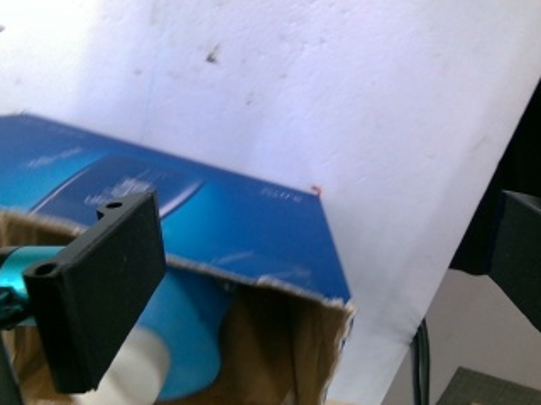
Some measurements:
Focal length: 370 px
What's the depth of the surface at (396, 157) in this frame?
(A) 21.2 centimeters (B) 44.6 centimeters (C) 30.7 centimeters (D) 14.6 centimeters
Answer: C
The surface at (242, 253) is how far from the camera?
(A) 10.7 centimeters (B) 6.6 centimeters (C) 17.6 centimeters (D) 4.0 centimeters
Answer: C
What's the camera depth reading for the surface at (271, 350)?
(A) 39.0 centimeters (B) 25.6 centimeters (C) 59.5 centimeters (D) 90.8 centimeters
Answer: B
